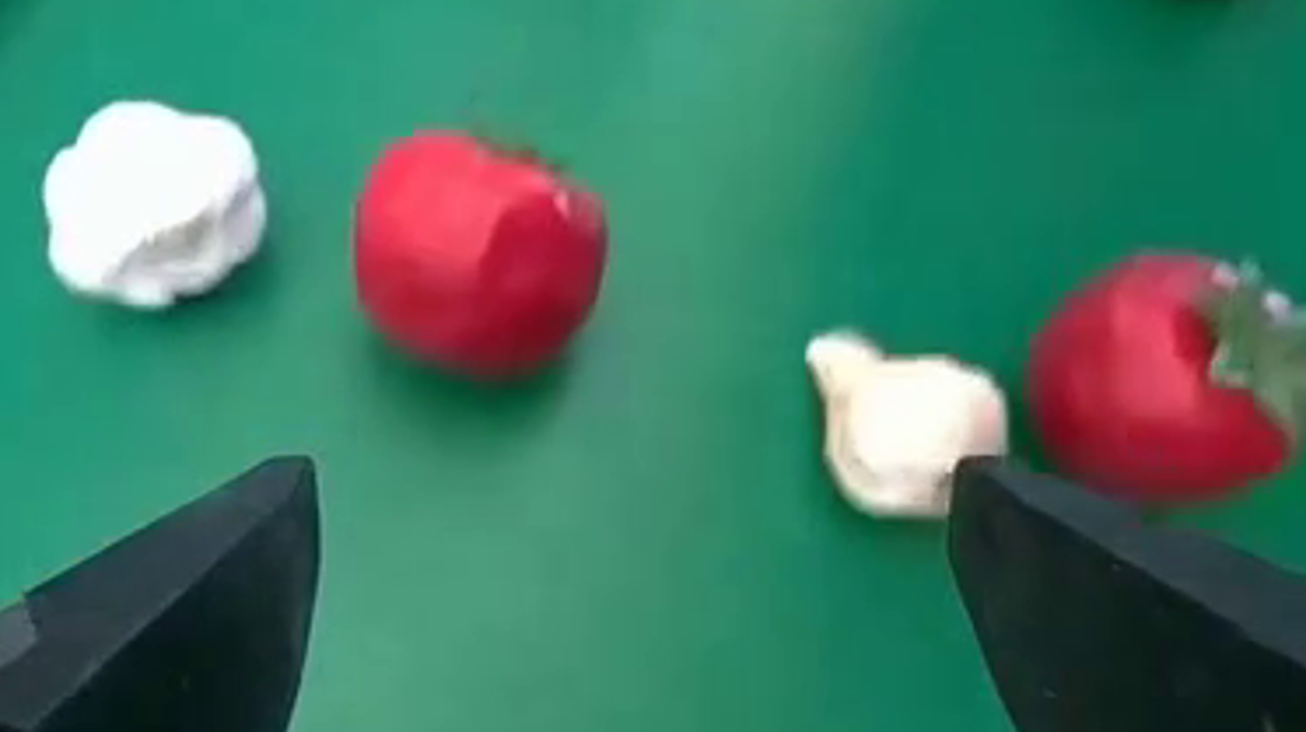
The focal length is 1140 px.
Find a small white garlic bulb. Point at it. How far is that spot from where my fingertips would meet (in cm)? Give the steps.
Where the fingertips would meet: at (640, 531), depth ≈ 11.0 cm
Small white garlic bulb: at (919, 408), depth ≈ 29.7 cm
Forward = object depth − fingertip depth = 29.7 − 11.0 = 18.7 cm
Right of the fingertips ≈ 9.0 cm
Down from the fingertips ≈ 0.1 cm
Total distance = √(forward² + right² + down²) = √(18.7² + 9.0² + 0.1²) = 20.8 cm
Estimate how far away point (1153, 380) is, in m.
0.29
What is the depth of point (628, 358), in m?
0.34
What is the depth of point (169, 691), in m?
0.07
